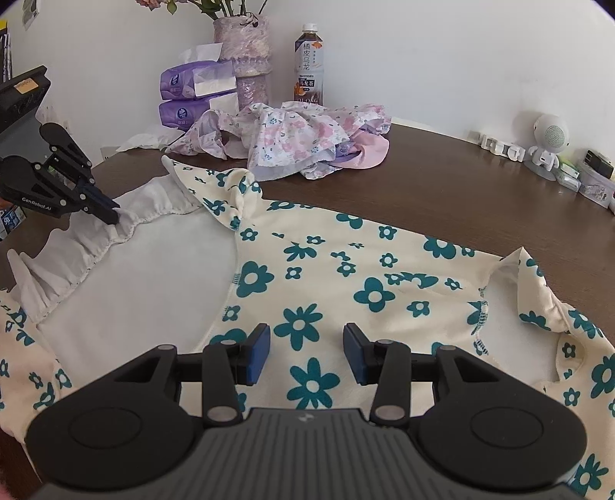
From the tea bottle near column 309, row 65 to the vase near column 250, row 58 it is 12.8 centimeters.
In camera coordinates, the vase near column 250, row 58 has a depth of 49.0 centimeters.
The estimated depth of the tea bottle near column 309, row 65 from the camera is 49.6 centimeters.
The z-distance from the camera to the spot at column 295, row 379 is 15.0 centimeters.
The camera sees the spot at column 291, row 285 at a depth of 20.2 centimeters.
